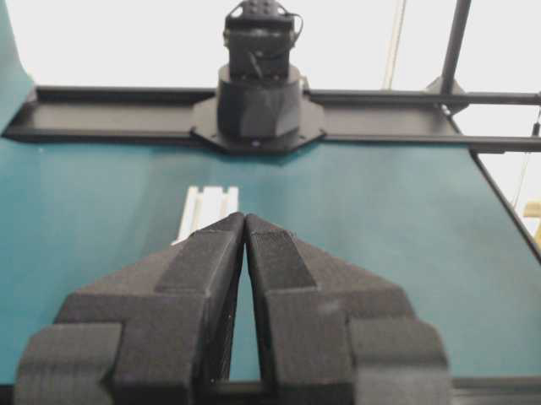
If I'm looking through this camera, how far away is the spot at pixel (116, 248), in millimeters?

roughly 578 millimeters

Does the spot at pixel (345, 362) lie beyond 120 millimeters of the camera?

no

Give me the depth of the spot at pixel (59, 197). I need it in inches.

roughly 26.1 inches

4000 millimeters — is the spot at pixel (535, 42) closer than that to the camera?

yes

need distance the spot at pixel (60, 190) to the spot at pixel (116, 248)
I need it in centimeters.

roughly 15.5 centimeters

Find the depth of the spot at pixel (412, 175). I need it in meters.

roughly 0.724 meters

